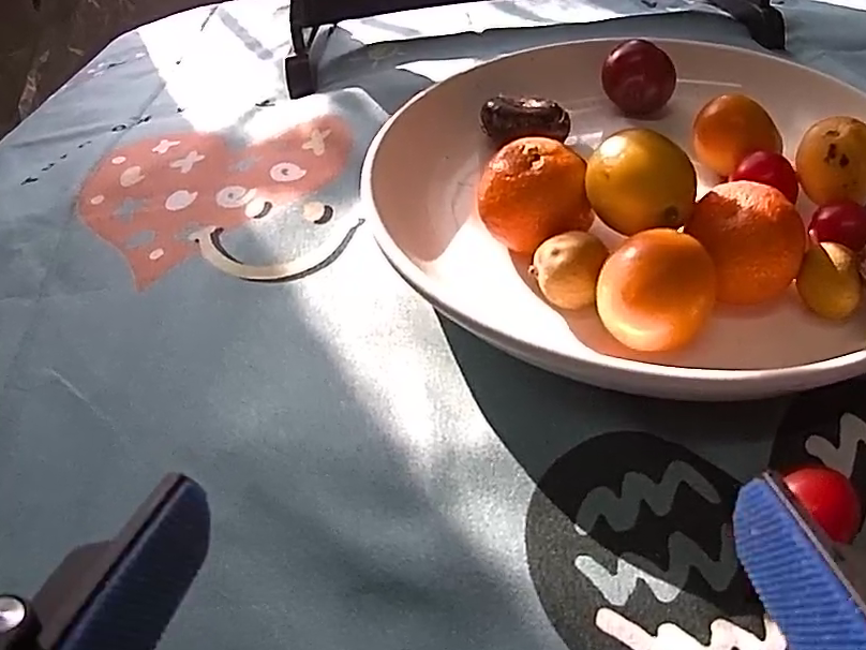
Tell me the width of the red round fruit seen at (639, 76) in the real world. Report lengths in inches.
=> 1.6 in.
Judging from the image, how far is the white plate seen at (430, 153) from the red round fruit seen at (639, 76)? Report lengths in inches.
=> 4.6 in.
